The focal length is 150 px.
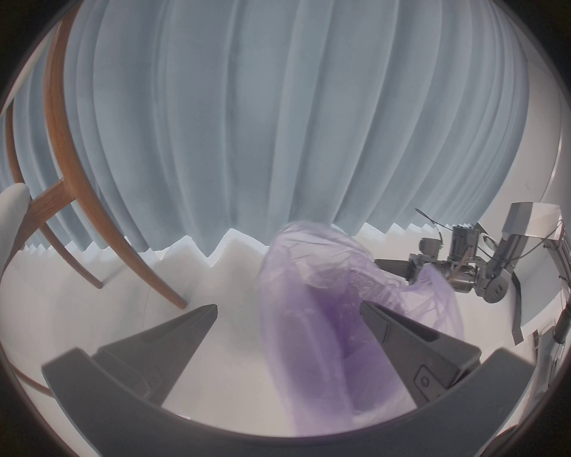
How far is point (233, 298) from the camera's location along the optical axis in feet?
1.323

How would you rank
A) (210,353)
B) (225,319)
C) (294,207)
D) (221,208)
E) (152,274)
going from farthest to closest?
(294,207) → (221,208) → (225,319) → (210,353) → (152,274)

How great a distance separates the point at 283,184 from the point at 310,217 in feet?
0.531

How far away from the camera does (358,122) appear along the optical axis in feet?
0.934

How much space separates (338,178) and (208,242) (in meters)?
0.417

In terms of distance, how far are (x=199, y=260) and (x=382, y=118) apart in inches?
27.97

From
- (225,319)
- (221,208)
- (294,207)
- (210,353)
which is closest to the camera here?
(210,353)

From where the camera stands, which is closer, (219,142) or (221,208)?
(219,142)

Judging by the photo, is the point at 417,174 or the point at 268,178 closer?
the point at 268,178

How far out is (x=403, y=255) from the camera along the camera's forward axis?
618 mm

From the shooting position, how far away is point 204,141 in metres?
0.275

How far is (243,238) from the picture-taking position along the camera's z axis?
51.3 centimetres

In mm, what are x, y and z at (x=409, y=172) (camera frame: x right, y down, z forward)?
(454, -211, 451)

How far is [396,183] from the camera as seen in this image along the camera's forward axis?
500mm

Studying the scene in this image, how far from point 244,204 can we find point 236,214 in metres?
0.057

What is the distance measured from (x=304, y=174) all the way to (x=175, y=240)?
0.472 m

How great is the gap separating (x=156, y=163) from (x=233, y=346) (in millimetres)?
481

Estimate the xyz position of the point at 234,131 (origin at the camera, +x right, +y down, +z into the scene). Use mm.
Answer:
(-115, -218, 296)

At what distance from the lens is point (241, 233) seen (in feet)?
1.650

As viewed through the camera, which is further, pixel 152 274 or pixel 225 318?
pixel 225 318

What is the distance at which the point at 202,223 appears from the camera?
37.7 centimetres

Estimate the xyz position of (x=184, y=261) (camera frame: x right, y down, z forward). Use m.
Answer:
(-0.337, 0.107, 0.449)

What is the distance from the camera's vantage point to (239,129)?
0.292 metres
